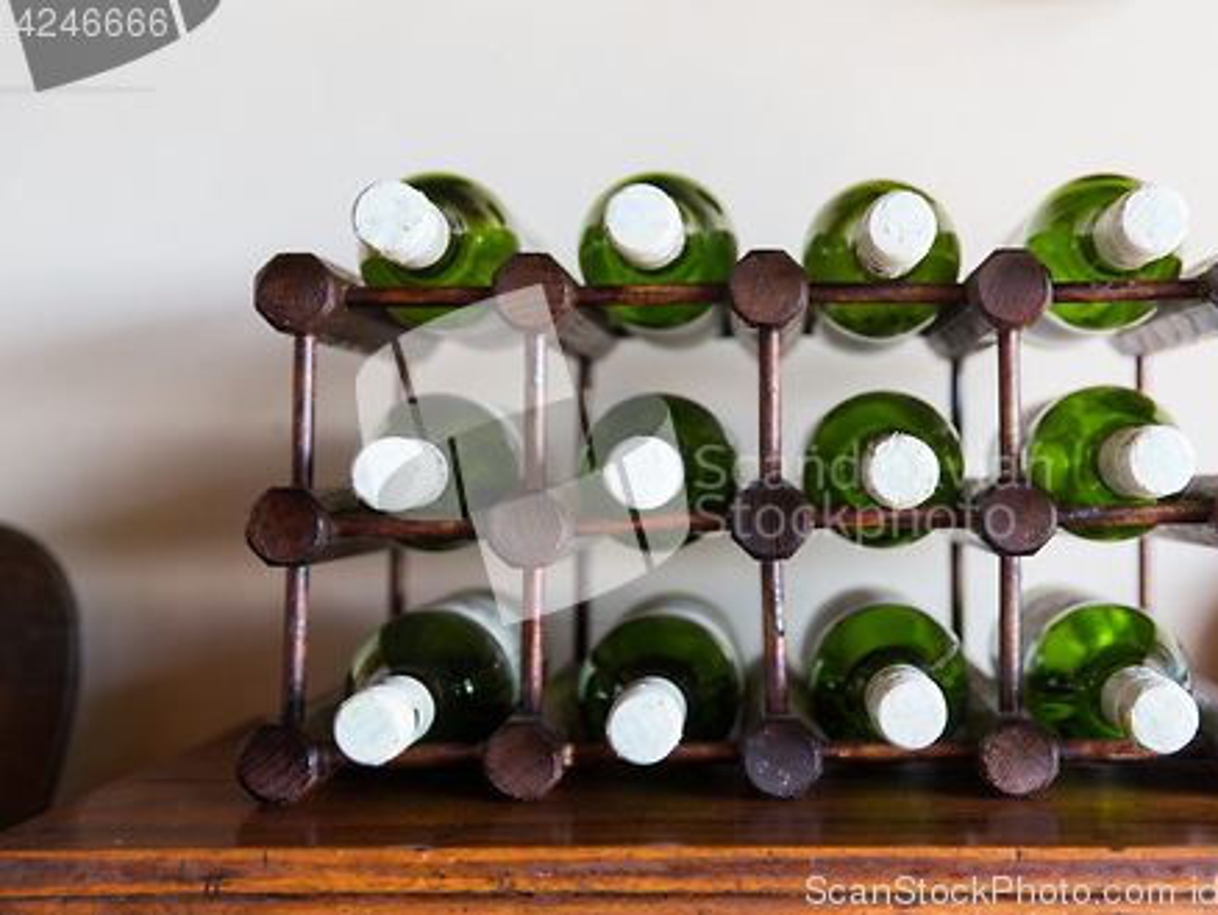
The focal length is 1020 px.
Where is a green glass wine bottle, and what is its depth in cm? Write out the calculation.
Pixel: (432, 679)
Endpoints: (337, 741), (515, 618)
Apparent span = √((515 - 337)² + (741 - 618)²) = 216 px
True span ≈ 9.6 cm
Depth = focal length × true span / apparent span = 1020 × 9.6 / 216 = 45.3 cm
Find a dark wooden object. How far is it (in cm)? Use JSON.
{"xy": [793, 515], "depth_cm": 39.6}
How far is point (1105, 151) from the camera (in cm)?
58.3
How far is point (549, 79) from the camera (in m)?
0.590
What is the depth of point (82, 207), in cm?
59.7
